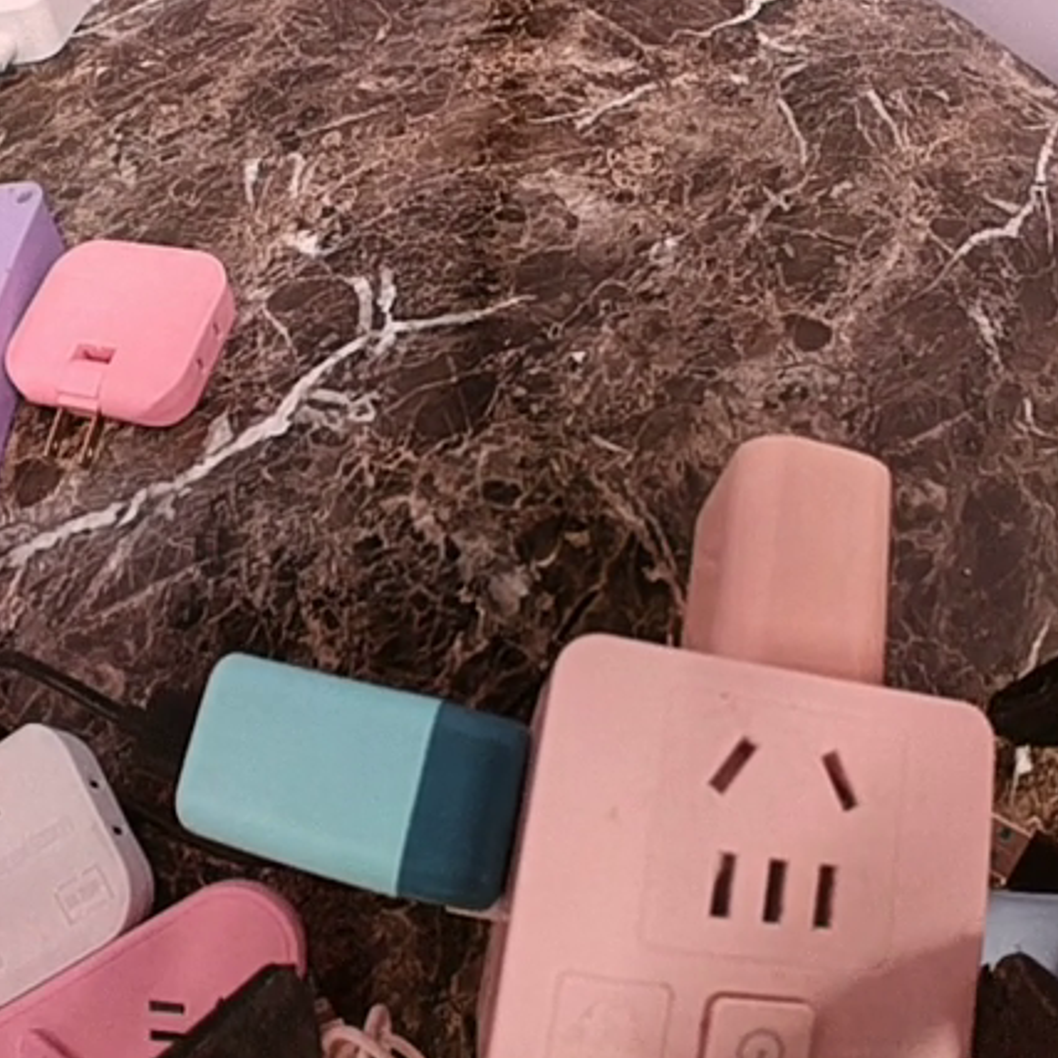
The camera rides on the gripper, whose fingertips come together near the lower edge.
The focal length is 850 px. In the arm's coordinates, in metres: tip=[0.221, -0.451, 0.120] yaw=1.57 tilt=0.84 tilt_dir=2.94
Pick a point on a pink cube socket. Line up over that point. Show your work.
Pink cube socket: at (761, 888)
Going straight down, the gripper lands at: (657, 1019)
Offset right in the picture ≈ 0.010 m
Offset up in the picture ≈ 0.016 m
Picture right, in the arm's axes = (cos(yaw), sin(yaw)) = (cos(1.57), sin(1.57)) = (0.001, 1.000)
Picture up, in the arm's axes = (-sin(yaw), cos(yaw)) = (-1.000, 0.001)
Move = offset right · picture right + offset up · picture up = 0.010 · (0.001, 1.000) + 0.016 · (-1.000, 0.001) = (-0.016, 0.010) m
Goal = tip + move = (0.221, -0.451) + (-0.016, 0.010) = (0.205, -0.441) m
Distance to move = √((-0.016)² + 0.010²) = 0.019 m
Lined up before moving (within 0.02 m)? 0.019 < 0.02, so yes
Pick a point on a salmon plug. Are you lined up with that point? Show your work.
Salmon plug: at (789, 551)
Going straight down, the gripper lands at: (657, 1019)
Offset right in the picture ≈ 0.022 m
Offset up in the picture ≈ 0.065 m
Picture right, in the arm's axes = (cos(yaw), sin(yaw)) = (cos(1.57), sin(1.57)) = (0.001, 1.000)
Picture up, in the arm's axes = (-sin(yaw), cos(yaw)) = (-1.000, 0.001)
Move = offset right · picture right + offset up · picture up = 0.022 · (0.001, 1.000) + 0.065 · (-1.000, 0.001) = (-0.065, 0.022) m
Goal = tip + move = (0.221, -0.451) + (-0.065, 0.022) = (0.156, -0.429) m
Distance to move = √((-0.065)² + 0.022²) = 0.069 m
Lined up (within 0.02 m)? 0.069 ≥ 0.02, so no
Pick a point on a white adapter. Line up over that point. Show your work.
White adapter: at (1, 863)
Going straight down, the gripper lands at: (657, 1019)
Offset right in the picture ≈ -0.137 m
Offset up in the picture ≈ 0.012 m
Picture right, in the arm's axes = (cos(yaw), sin(yaw)) = (cos(1.57), sin(1.57)) = (0.001, 1.000)
Picture up, in the arm's axes = (-sin(yaw), cos(yaw)) = (-1.000, 0.001)
Move = offset right · picture right + offset up · picture up = -0.137 · (0.001, 1.000) + 0.012 · (-1.000, 0.001) = (-0.012, -0.137) m
Goal = tip + move = (0.221, -0.451) + (-0.012, -0.137) = (0.209, -0.588) m
Distance to move = √((-0.012)² + (-0.137)²) = 0.138 m
Lined up before moving (within 0.02 m)? 0.138 ≥ 0.02, so no
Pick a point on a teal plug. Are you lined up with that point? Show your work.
Teal plug: at (340, 776)
Going straight down, the gripper lands at: (657, 1019)
Offset right in the picture ≈ -0.040 m
Offset up in the picture ≈ 0.030 m
Picture right, in the arm's axes = (cos(yaw), sin(yaw)) = (cos(1.57), sin(1.57)) = (0.001, 1.000)
Picture up, in the arm's axes = (-sin(yaw), cos(yaw)) = (-1.000, 0.001)
Move = offset right · picture right + offset up · picture up = -0.040 · (0.001, 1.000) + 0.030 · (-1.000, 0.001) = (-0.030, -0.040) m
Goal = tip + move = (0.221, -0.451) + (-0.030, -0.040) = (0.191, -0.491) m
Distance to move = √((-0.030)² + (-0.040)²) = 0.050 m
Lined up (within 0.02 m)? 0.050 ≥ 0.02, so no
